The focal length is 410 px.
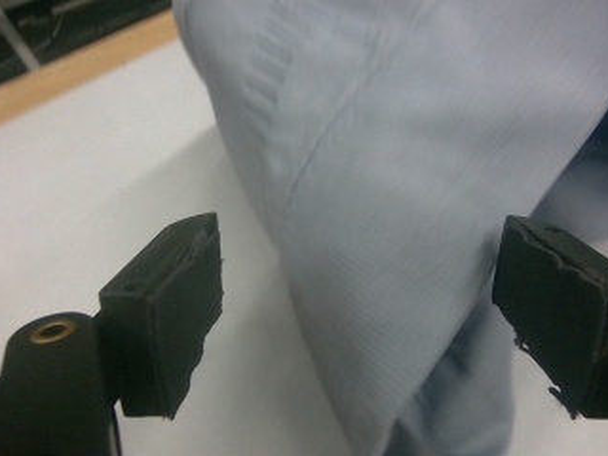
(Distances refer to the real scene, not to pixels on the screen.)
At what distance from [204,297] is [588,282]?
0.07m

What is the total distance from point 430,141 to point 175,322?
0.07 meters

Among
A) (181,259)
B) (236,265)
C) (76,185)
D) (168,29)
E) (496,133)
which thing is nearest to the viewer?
(181,259)

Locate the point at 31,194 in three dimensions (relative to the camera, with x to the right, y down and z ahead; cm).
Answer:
(-16.9, -2.1, 26.2)

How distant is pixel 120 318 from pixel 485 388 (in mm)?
140

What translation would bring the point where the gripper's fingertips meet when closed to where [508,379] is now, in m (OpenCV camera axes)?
(0.068, 0.059, 0.051)

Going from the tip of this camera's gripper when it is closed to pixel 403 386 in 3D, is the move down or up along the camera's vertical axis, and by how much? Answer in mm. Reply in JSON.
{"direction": "down", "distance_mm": 34}

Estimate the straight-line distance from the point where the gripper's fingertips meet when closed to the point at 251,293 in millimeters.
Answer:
104

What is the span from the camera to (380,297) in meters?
0.09

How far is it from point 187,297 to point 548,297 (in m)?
0.07

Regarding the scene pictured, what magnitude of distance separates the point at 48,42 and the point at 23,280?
1.73m

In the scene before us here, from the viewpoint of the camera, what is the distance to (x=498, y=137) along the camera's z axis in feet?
0.33

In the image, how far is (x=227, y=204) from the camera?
23.9 cm

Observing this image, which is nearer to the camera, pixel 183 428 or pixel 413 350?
pixel 413 350

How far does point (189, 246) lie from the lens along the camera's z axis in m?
0.08

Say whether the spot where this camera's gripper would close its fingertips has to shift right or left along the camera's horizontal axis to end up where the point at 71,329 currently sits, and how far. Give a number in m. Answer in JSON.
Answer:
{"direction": "left", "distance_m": 0.051}

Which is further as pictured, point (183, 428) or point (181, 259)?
point (183, 428)

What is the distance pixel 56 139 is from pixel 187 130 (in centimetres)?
9.4

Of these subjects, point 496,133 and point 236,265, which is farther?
point 236,265

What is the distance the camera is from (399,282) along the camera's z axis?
0.09 meters

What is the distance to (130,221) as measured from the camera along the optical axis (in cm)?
24.0

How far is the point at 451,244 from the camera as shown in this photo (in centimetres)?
9.5

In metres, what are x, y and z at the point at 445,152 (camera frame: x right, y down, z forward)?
(0.035, -0.018, 0.099)

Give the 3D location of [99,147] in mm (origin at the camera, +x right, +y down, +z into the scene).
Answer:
(-137, -54, 282)

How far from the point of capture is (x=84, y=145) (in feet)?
0.94

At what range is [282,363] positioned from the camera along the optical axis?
18.1 centimetres

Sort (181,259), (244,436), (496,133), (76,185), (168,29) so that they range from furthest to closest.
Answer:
(168,29)
(76,185)
(244,436)
(496,133)
(181,259)
